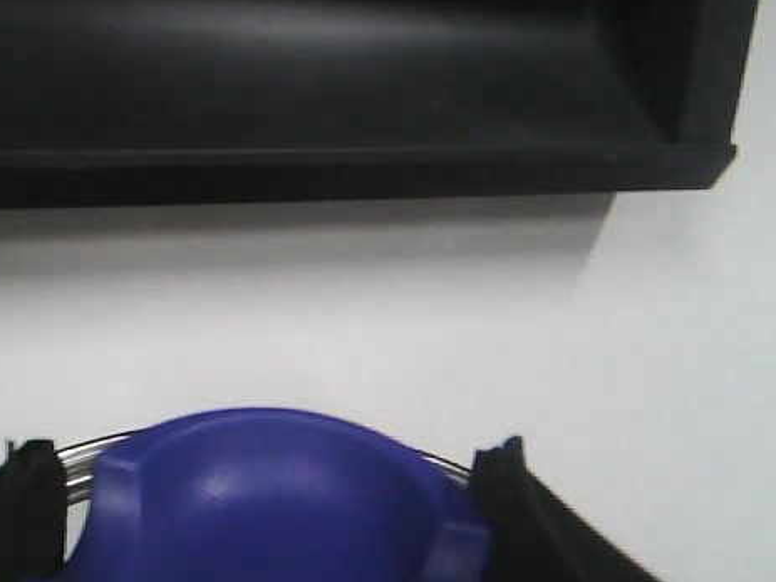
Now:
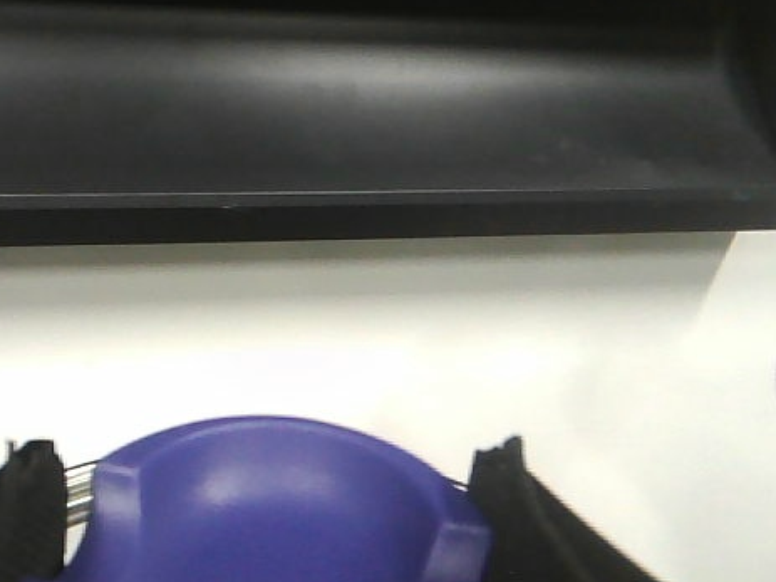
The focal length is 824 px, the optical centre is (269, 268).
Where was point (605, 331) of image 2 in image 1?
[490, 300]
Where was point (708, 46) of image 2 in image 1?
[581, 3]
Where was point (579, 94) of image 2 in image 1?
[453, 52]
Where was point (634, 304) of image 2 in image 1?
[517, 271]
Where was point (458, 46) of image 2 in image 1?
[326, 0]
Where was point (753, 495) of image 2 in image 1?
[639, 460]
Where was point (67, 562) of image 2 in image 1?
on the gripper
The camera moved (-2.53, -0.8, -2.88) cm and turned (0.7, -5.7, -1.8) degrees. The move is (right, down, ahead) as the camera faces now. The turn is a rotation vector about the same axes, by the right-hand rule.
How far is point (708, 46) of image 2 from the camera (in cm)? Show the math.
In image 1: (581, 3)
Lens distortion: small
Corrected for the turn = (581, 3) rotated by (-0.7, 5.7, 1.8) degrees = (686, 14)
Shift in y = 14 - 46 = -32 px
Pixels from centre = 14 - 268 = -254 px
Depth = (focal length * move down - pixels from centre * move ahead) / shift = (824 * (-0.8) - (-254) * (-2.88)) / (-32) = (-659.2 - 731.52) / (-32) = -1390.72 / (-32) = 43.5 cm
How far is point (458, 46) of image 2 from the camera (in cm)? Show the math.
In image 1: (326, 0)
Lens distortion: small
Corrected for the turn = (326, 0) rotated by (-0.7, 5.7, 1.8) degrees = (417, 11)
Shift in x = 417 - 458 = -41 px
Pixels from centre = 417 - 269 = 148 px
Depth = (focal length * move right - pixels from centre * move ahead) / shift = (824 * (-2.53) - 148 * (-2.88)) / (-41) = (-2084.72 - (-426.24)) / (-41) = -1658.48 / (-41) = 40.5 cm
